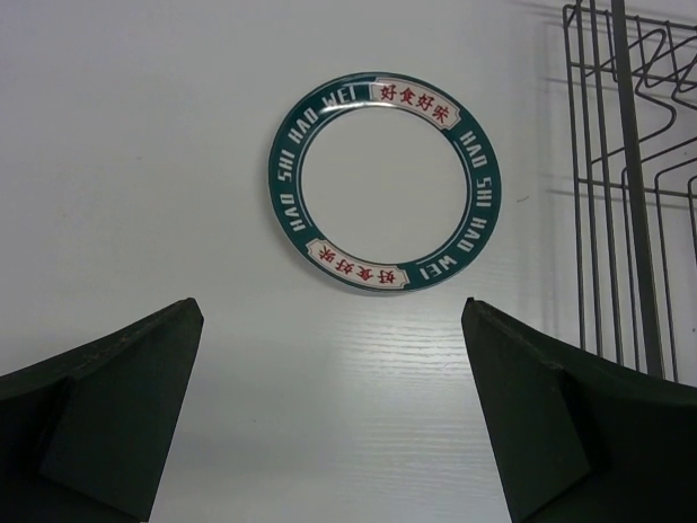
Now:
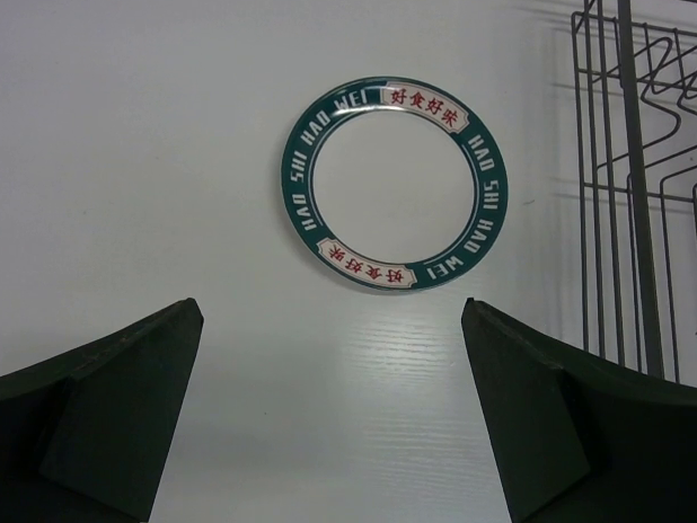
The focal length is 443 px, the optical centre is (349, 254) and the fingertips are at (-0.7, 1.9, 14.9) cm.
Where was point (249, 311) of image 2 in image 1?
[240, 314]
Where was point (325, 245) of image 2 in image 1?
[314, 246]
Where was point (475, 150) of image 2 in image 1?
[467, 146]
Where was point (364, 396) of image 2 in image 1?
[357, 400]
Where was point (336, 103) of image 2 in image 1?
[324, 100]
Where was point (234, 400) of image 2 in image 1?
[227, 405]
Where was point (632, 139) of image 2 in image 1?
[627, 133]
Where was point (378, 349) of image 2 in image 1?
[370, 353]
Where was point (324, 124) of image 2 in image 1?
[312, 122]
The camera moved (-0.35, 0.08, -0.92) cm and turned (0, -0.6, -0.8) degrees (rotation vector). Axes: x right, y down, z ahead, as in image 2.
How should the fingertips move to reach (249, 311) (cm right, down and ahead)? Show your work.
In image 1: (240, 314)
Lens distortion: small
Without the rotation = (240, 314) rotated by (0, 0.6, 0.8) degrees = (244, 312)
Disparity in x = 244 - 249 = -5 px, too small to triangulate
Depth by eye: about 32.5 cm
Right of the camera = (x - centre x) * depth / focal length = (249 - 349) * 32.5 / 443 = -7.3 cm
Down from the camera = (y - centre y) * depth / focal length = (311 - 254) * 32.5 / 443 = 4.2 cm
From the fingertips = (right, down, depth) - fingertips = (-7.3, 4.2, 32.5) - (-0.7, 1.9, 14.9) = (-6.6, 2.3, 17.6) cm
Between the fingers? no
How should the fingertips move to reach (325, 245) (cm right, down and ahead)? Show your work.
In image 1: (314, 246)
Lens distortion: small
Without the rotation = (314, 246) rotated by (0, 0.6, 0.8) degrees = (319, 246)
Disparity in x = 319 - 325 = -6 px, too small to triangulate
Depth by eye: about 33.3 cm
Right of the camera = (x - centre x) * depth / focal length = (325 - 349) * 33.3 / 443 = -1.8 cm
Down from the camera = (y - centre y) * depth / focal length = (245 - 254) * 33.3 / 443 = -0.7 cm
From the fingertips = (right, down, depth) - fingertips = (-1.8, -0.7, 33.3) - (-0.7, 1.9, 14.9) = (-1.1, -2.6, 18.4) cm
Between the fingers? no
